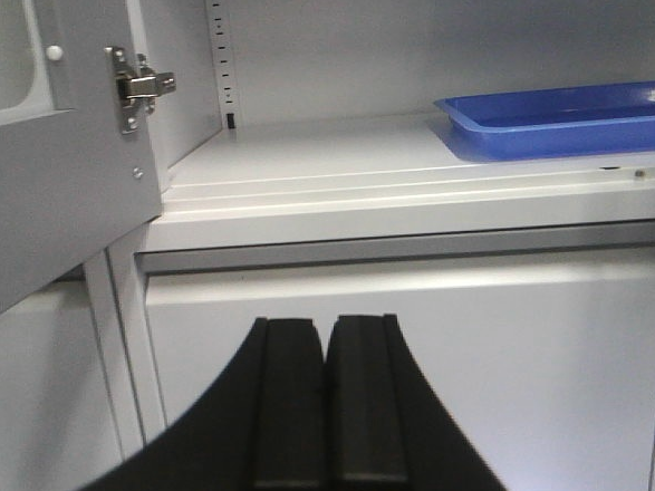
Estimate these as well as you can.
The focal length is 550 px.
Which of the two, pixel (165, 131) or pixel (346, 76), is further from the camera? pixel (346, 76)
